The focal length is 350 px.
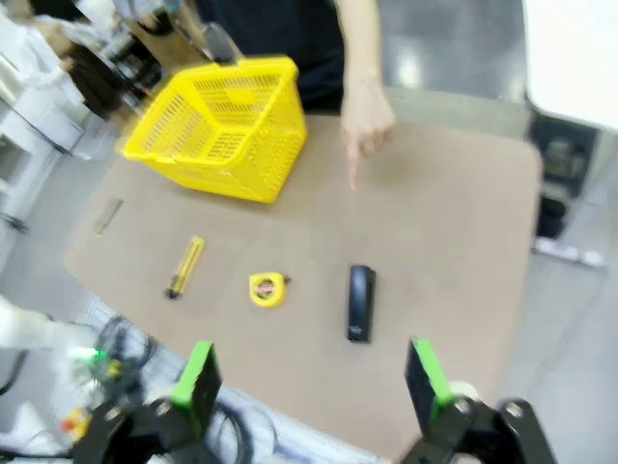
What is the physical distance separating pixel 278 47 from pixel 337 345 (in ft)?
2.275

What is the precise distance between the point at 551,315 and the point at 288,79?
1.310 m

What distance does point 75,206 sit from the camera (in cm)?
255.2

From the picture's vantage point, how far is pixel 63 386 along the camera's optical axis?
2.942 ft

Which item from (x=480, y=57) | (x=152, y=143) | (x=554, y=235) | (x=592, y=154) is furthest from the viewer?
(x=480, y=57)

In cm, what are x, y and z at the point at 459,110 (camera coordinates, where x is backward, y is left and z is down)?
(-172.2, -82.1, -71.7)

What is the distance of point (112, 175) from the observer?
100.6cm

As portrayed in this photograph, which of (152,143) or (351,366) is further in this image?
(152,143)

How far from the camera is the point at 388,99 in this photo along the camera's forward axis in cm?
192.2

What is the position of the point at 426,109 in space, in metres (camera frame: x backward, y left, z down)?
(-1.796, -0.651, -0.733)

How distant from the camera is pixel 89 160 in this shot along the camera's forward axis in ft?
9.222

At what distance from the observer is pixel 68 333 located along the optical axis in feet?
2.698

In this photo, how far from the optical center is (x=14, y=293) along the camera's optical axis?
2.486 metres

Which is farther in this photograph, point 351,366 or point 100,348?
point 100,348

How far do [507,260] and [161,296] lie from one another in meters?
0.670

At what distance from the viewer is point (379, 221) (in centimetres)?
60.1

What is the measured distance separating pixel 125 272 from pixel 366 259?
58.9 cm

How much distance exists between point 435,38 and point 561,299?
1.882 metres

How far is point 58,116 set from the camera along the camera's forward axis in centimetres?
276.3

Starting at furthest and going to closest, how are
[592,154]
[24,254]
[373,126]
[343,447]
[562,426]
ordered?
1. [24,254]
2. [592,154]
3. [562,426]
4. [343,447]
5. [373,126]

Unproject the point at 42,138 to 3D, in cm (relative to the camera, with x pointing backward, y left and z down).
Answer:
(-285.6, 285.3, -109.3)

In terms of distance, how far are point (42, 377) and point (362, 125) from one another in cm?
271.5

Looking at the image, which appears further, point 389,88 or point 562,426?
point 389,88
